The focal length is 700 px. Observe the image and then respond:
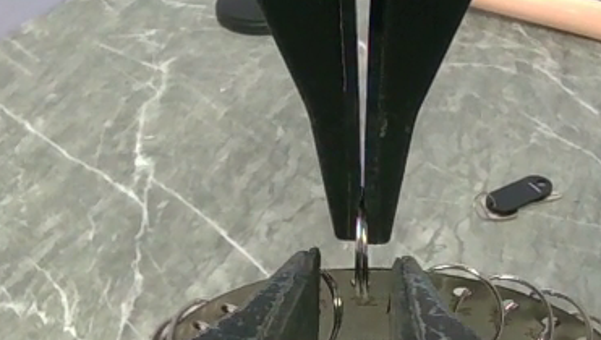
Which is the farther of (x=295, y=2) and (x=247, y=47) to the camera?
(x=247, y=47)

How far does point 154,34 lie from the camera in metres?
0.694

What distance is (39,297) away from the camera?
17.48 inches

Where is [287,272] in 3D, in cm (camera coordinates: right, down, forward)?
(-0.2, 1.9, 12.8)

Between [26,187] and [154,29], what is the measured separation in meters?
0.231

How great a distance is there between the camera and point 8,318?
1.423 ft

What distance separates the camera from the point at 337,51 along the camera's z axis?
0.366 feet

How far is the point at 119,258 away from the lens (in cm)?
46.1

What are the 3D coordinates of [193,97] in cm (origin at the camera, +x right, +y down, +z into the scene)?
(-8.6, -5.9, 59.6)

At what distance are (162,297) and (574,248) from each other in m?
0.250

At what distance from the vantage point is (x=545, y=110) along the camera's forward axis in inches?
20.38

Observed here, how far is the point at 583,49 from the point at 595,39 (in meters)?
0.020

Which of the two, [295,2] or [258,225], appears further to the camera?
[258,225]

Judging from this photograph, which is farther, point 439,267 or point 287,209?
point 287,209

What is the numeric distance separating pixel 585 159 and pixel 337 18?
1.350 feet

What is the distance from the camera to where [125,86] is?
625 millimetres

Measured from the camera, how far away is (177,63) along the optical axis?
644 mm

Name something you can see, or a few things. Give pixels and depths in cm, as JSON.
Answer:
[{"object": "black key", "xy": [515, 191], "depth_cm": 44.9}]
